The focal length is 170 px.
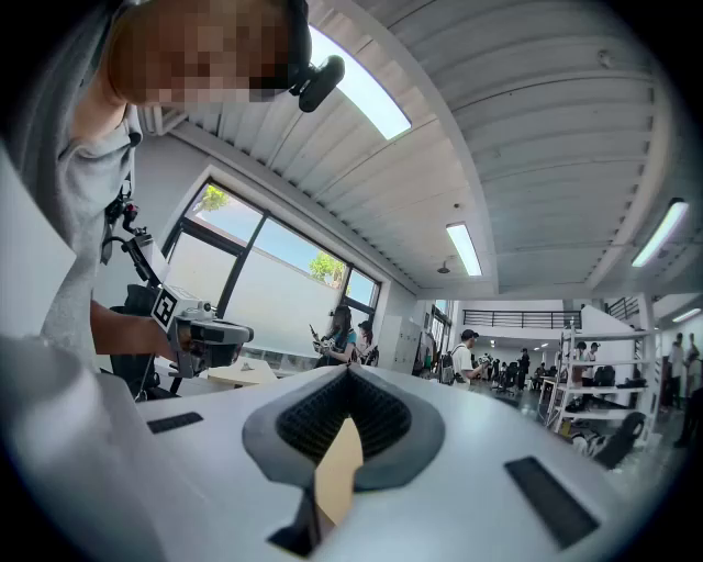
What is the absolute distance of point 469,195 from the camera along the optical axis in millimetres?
1388

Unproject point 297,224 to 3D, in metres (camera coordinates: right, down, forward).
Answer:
(-0.760, -0.866, 2.275)

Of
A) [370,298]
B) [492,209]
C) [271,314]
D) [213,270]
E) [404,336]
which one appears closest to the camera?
[492,209]

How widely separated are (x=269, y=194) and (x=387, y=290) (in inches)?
107.03

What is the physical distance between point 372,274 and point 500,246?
2248 millimetres

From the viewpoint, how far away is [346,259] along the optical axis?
2.996 metres

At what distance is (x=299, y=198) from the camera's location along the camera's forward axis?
6.609 feet

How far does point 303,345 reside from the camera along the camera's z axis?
2.523 meters

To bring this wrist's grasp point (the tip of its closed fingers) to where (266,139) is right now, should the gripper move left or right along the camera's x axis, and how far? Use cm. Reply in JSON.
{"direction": "left", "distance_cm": 87.9}

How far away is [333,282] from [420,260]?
164.8 centimetres

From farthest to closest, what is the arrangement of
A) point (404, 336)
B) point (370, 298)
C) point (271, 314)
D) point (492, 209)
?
point (370, 298) → point (404, 336) → point (271, 314) → point (492, 209)

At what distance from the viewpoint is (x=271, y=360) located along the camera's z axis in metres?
2.180

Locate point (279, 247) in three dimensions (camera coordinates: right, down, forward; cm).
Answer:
(-103.2, -54.0, 231.5)

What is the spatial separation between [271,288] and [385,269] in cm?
203.7

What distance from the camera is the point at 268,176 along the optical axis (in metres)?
1.727

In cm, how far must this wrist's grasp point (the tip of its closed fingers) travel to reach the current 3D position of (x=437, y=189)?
194.5

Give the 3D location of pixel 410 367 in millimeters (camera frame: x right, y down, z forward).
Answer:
(1233, 1693, 3078)

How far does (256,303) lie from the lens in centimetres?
208.0

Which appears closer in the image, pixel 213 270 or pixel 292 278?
pixel 213 270

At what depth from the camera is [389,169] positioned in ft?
4.725

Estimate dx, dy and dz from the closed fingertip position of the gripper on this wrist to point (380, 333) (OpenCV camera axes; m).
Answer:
(0.604, 0.895, 3.008)

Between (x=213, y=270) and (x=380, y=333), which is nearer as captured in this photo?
(x=213, y=270)

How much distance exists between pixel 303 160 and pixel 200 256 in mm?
1646

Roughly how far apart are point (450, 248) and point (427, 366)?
290.2 cm

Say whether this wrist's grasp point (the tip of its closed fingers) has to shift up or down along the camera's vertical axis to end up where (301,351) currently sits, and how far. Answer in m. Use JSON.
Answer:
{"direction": "down", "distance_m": 1.025}

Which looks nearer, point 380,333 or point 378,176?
point 378,176

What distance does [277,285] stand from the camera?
2288 millimetres
